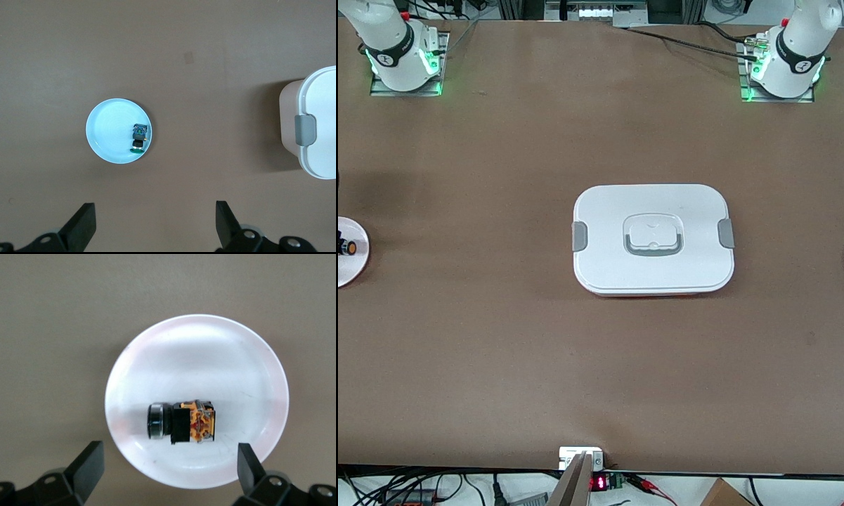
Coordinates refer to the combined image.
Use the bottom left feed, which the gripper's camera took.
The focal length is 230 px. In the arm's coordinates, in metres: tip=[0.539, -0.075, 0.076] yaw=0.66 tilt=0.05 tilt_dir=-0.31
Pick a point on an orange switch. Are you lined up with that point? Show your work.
Orange switch: pixel (183, 421)
Spot straight below the gripper: (174, 417)
Error right in the picture ≈ 0.010 m
Error up in the picture ≈ -0.004 m
Picture right, in the arm's axes = (cos(yaw), sin(yaw)) = (cos(0.66), sin(0.66)) = (0.790, 0.613)
Picture up, in the arm's axes = (-sin(yaw), cos(yaw)) = (-0.613, 0.790)
Move = error right × picture right + error up × picture up = 0.010 × (0.790, 0.613) + (-0.004) × (-0.613, 0.790) = (0.010, 0.003) m
Goal = tip + move = (0.539, -0.075) + (0.010, 0.003) = (0.549, -0.072) m
Distance to move = √(0.010² + 0.003²) = 0.010 m
Lined up (within 0.02 m)? 0.010 < 0.02, so yes
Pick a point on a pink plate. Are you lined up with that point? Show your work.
Pink plate: pixel (198, 355)
Spot straight below the gripper: (174, 417)
Error right in the picture ≈ 0.026 m
Error up in the picture ≈ 0.057 m
Picture right, in the arm's axes = (cos(yaw), sin(yaw)) = (cos(0.66), sin(0.66)) = (0.790, 0.613)
Picture up, in the arm's axes = (-sin(yaw), cos(yaw)) = (-0.613, 0.790)
Move = error right × picture right + error up × picture up = 0.026 × (0.790, 0.613) + 0.057 × (-0.613, 0.790) = (-0.014, 0.061) m
Goal = tip + move = (0.539, -0.075) + (-0.014, 0.061) = (0.525, -0.014) m
Distance to move = √((-0.014)² + 0.061²) = 0.063 m
Lined up (within 0.02 m)? 0.063 ≥ 0.02, so no
